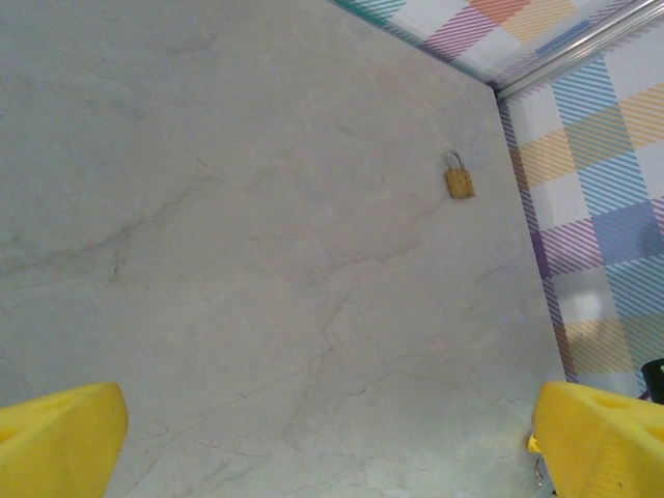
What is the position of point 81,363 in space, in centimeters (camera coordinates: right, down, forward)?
(-15.4, 7.1, 25.4)

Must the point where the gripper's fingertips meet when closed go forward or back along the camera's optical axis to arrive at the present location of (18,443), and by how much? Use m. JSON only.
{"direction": "back", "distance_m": 0.028}

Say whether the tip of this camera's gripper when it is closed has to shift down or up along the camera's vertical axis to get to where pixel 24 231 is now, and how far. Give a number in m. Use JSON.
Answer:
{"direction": "up", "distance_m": 0.047}

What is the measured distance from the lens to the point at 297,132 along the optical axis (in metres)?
0.421

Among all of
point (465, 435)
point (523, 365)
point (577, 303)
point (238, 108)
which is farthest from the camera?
point (577, 303)

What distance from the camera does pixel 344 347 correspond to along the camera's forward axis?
0.388 meters

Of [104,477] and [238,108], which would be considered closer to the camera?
[104,477]

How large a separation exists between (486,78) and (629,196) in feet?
1.089

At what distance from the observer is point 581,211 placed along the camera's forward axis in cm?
71.9

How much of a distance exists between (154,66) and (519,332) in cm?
57.3

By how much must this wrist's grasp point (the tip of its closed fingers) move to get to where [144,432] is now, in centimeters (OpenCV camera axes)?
(-12.0, 8.4, 17.3)

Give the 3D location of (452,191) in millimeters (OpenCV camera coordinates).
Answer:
(178, -83, 572)

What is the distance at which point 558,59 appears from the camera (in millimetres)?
727

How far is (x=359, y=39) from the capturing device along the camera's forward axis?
1.754ft

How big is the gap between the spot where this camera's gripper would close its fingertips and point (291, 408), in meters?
0.264

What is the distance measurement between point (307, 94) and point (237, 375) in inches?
11.83

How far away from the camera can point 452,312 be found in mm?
509

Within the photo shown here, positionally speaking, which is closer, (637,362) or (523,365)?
(523,365)

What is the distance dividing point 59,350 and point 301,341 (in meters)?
0.181

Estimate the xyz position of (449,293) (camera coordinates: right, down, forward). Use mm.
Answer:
(156, 54, 514)

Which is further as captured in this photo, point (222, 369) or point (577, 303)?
point (577, 303)

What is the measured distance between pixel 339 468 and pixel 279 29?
1.463 feet

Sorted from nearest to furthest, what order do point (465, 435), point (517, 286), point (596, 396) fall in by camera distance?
1. point (596, 396)
2. point (465, 435)
3. point (517, 286)

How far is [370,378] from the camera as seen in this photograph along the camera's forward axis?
0.398m

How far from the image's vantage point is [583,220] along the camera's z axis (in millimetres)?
715

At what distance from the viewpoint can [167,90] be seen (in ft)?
1.116

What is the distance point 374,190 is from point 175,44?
9.79 inches
